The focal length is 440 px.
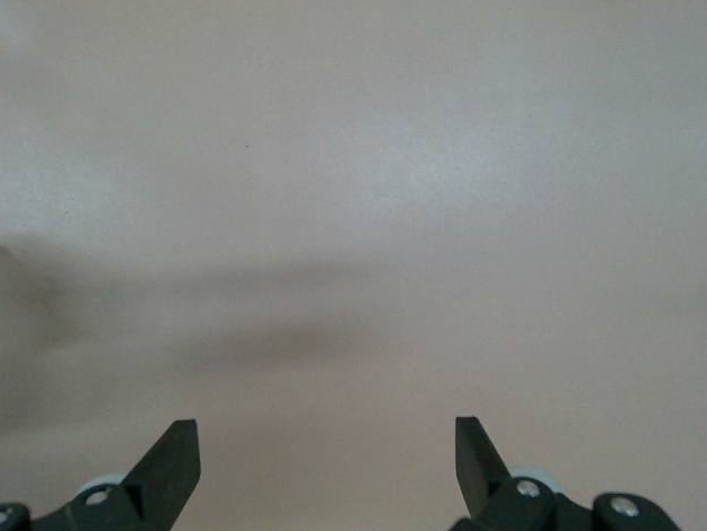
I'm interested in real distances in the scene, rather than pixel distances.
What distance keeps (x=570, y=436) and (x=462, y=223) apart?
0.324 metres

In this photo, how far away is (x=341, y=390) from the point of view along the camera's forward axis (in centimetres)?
58.3

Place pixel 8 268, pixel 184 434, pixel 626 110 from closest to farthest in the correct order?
pixel 184 434 < pixel 626 110 < pixel 8 268

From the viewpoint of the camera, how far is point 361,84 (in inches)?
21.04

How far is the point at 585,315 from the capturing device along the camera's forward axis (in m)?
0.560

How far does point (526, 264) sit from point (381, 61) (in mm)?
312

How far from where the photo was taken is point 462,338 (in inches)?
22.40

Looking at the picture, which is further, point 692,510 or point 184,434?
point 692,510

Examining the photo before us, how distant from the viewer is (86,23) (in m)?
0.534

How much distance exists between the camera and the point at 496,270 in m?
0.557

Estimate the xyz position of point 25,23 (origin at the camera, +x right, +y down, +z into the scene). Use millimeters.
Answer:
(-404, -298, 537)

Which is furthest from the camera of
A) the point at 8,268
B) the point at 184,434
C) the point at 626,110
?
the point at 8,268

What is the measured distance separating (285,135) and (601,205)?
0.406 m

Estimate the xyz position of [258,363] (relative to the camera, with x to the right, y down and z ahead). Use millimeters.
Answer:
(-127, 130, 582)

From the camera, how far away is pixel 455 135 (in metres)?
0.538

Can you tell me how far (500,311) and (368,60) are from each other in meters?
0.355

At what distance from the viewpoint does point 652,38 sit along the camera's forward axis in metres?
0.516

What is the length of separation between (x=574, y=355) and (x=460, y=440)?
499mm

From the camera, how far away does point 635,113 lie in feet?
1.731

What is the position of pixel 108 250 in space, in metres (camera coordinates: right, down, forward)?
(-0.319, -0.020, 0.568)

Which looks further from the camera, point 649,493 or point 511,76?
point 649,493

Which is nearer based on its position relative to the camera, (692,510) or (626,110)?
(626,110)

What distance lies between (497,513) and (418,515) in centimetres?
58.6
